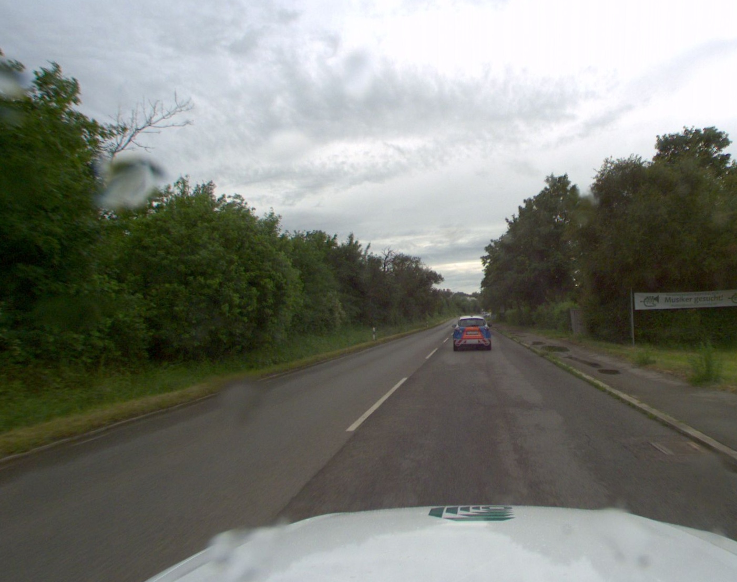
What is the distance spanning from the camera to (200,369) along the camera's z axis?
20048mm

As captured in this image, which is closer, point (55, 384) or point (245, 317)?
point (55, 384)

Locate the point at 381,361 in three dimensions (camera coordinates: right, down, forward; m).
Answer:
(0.65, 2.70, 19.85)

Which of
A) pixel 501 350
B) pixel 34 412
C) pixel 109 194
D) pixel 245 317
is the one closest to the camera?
pixel 34 412

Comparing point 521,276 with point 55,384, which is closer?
point 55,384

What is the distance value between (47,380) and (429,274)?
2396 inches

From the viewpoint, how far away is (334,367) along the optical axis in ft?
62.4

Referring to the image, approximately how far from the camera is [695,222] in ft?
58.4

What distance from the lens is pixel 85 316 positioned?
1374cm

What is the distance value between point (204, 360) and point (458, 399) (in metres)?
12.2

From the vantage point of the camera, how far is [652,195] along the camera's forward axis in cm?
1806

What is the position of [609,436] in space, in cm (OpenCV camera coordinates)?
(308, 183, 599)

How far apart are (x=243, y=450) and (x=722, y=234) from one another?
20139 mm

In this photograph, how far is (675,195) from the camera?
18.1 meters

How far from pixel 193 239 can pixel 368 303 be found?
33.6 meters

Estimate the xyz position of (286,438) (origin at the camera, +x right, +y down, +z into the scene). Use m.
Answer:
(-1.05, 2.00, 7.21)

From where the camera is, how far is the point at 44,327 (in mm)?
13190

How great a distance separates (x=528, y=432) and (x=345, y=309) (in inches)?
1677

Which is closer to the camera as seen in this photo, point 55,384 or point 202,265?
point 55,384

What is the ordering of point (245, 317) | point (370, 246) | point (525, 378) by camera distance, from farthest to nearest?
point (370, 246)
point (245, 317)
point (525, 378)

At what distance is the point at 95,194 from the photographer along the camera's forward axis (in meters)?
13.0

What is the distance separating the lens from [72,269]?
47.0 feet

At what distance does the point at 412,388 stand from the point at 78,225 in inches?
418
